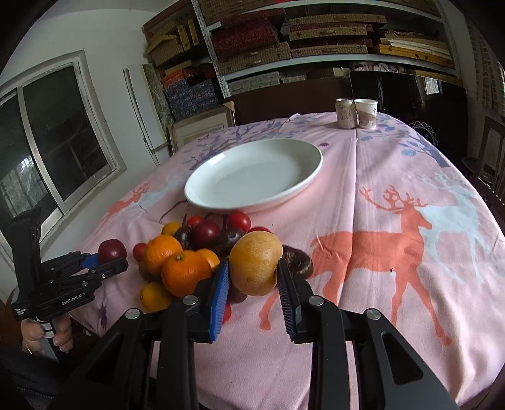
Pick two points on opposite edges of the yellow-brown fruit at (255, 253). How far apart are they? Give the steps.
True size ≈ 4.3 cm
Edges: (247, 295), (260, 230)
Apparent size = √((260 - 247)² + (295 - 230)²) = 66 px
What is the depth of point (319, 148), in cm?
41.6
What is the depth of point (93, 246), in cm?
32.4
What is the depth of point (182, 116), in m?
1.558
